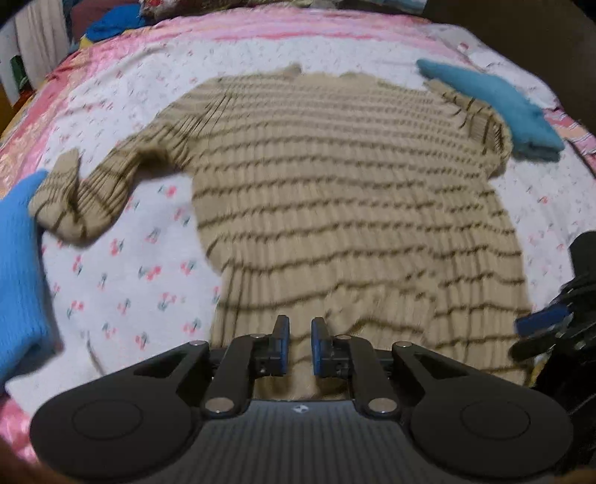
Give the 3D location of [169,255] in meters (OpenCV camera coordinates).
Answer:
(-0.105, -0.003, 0.205)

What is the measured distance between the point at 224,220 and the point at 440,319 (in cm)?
18.9

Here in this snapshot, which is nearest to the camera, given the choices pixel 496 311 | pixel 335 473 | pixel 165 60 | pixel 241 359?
pixel 335 473

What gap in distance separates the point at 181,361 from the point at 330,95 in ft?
1.184

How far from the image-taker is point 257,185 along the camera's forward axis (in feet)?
0.774

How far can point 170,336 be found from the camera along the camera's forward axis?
0.174m

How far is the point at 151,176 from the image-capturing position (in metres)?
0.233

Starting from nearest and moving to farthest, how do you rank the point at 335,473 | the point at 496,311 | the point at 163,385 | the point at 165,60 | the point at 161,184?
the point at 335,473 < the point at 163,385 < the point at 496,311 < the point at 161,184 < the point at 165,60

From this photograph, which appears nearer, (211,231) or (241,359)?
(241,359)

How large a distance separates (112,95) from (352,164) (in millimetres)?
438

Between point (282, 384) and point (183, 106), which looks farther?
point (183, 106)

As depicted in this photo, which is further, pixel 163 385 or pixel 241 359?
pixel 241 359

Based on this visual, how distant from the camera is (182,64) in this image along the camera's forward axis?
1.299 ft

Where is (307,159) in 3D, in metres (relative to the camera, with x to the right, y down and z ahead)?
(0.006, -0.096, 0.255)

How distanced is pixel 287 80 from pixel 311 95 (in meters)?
0.055

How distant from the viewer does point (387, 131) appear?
29.5 cm

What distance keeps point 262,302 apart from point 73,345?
161 millimetres

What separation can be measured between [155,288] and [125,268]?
0.115ft

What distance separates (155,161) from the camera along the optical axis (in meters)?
0.235

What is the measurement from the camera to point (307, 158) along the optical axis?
10.07 inches

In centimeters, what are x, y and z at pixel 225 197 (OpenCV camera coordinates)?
(-6.4, -5.2, 22.6)

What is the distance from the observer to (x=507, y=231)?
0.241 m

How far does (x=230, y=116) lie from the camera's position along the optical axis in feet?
0.894
